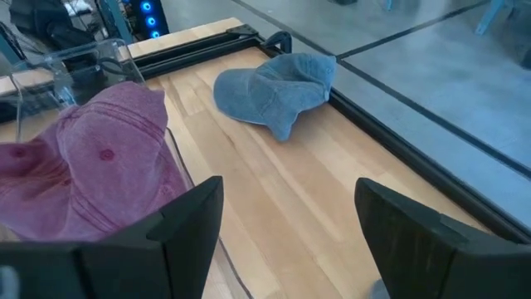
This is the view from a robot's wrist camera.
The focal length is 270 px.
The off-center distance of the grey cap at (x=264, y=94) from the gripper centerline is 0.012 m left.
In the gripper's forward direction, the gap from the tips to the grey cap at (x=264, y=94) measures 0.318 m.
